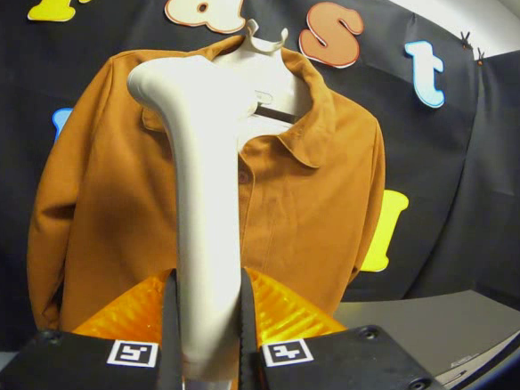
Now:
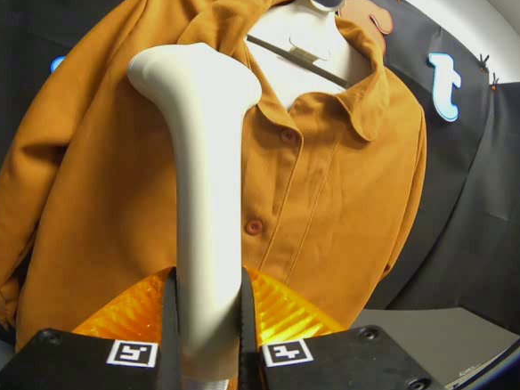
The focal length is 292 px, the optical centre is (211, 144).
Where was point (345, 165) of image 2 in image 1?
[296, 191]
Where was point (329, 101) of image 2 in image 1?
[273, 141]
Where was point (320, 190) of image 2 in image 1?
[276, 215]
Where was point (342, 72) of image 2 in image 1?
[290, 107]
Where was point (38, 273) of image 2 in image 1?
[71, 296]
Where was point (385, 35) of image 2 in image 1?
[356, 37]
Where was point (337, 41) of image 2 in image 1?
[285, 76]
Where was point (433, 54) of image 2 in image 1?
[409, 44]
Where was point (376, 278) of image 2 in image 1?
[345, 279]
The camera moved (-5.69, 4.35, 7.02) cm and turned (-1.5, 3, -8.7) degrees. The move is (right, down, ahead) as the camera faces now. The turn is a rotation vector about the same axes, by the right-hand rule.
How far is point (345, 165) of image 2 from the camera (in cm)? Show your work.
In image 1: (296, 191)
Lens distortion: too large to triangulate
Depth ≈ 25.9 cm
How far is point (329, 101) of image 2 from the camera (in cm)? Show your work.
In image 1: (273, 141)
Lens distortion: too large to triangulate
Depth ≈ 25.6 cm
